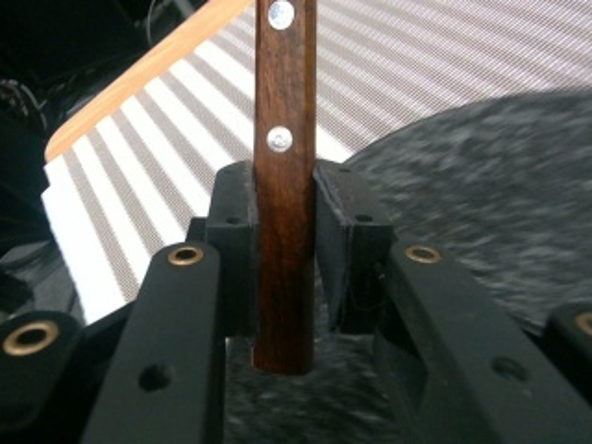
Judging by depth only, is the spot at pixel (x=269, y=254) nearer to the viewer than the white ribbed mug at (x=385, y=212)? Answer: white ribbed mug not visible
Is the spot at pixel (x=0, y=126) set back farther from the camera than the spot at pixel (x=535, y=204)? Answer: yes
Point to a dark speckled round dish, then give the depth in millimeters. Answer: (x=509, y=213), 147 mm
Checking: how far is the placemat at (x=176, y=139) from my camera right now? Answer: 249 mm
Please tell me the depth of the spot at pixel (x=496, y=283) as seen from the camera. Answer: 140 mm
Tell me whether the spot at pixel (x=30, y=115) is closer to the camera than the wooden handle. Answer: no
